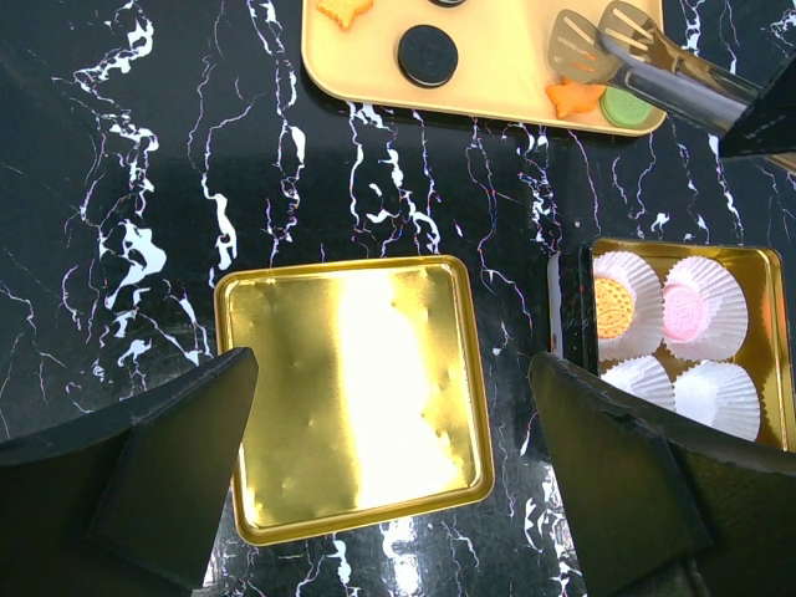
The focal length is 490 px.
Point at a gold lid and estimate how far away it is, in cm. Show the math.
Location: (355, 398)
Edges: (341, 262), (367, 525)
Span in pixels = sqrt((367 - 341)^2 + (525 - 262)^2) = 264 px
Actual span ≈ 17.9 cm
Distance from the camera = focal length * actual span / span in pixels = 490 * 17.9 / 264 = 33.2 cm
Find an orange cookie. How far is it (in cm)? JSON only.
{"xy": [575, 97], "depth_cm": 38.7}
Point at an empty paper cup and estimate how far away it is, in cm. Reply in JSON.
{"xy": [719, 396], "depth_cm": 38.1}
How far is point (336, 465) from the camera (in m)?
0.327
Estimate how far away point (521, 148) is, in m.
0.388
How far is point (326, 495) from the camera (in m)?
0.323
